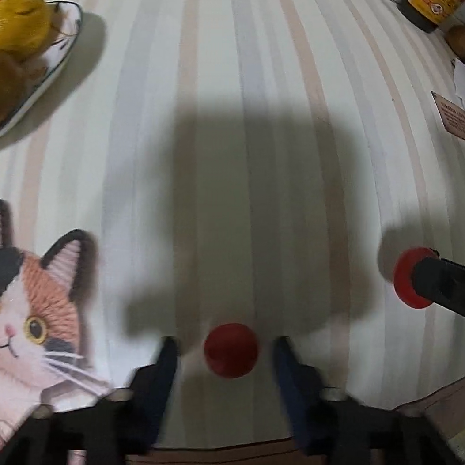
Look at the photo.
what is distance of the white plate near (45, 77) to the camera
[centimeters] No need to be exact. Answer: 10 cm
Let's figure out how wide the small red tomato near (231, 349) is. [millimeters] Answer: 26 mm
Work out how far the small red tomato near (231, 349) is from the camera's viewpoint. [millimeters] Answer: 120 mm
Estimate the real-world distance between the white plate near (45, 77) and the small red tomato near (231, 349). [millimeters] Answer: 180 mm
